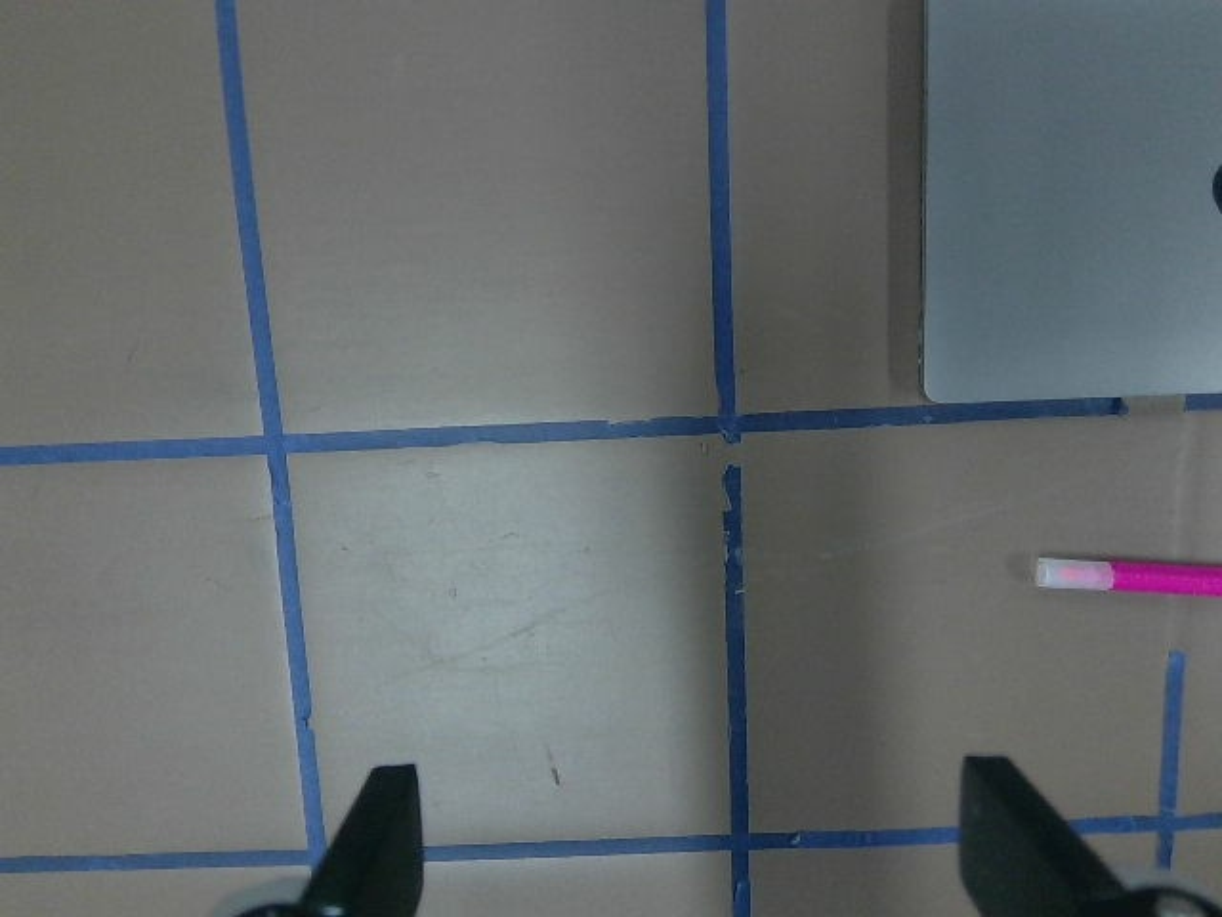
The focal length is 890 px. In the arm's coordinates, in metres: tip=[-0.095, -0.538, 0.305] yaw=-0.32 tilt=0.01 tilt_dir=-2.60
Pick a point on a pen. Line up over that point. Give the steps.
Pen: at (1054, 574)
Going straight down, the gripper lands at: (646, 500)
Error right in the picture ≈ 0.215 m
Error up in the picture ≈ -0.041 m
Picture right, in the arm's axes = (cos(yaw), sin(yaw)) = (cos(-0.32), sin(-0.32)) = (0.949, -0.315)
Picture up, in the arm's axes = (-sin(yaw), cos(yaw)) = (0.315, 0.949)
Move = error right * picture right + error up * picture up = 0.215 * (0.949, -0.315) + (-0.041) * (0.315, 0.949) = (0.191, -0.107) m
Target = tip + move = (-0.095, -0.538) + (0.191, -0.107) = (0.096, -0.645) m
Length of the move = sqrt(0.191^2 + (-0.107)^2) = 0.219 m
Lined up to begin with (within 0.02 m)? 0.219 >= 0.02, so no
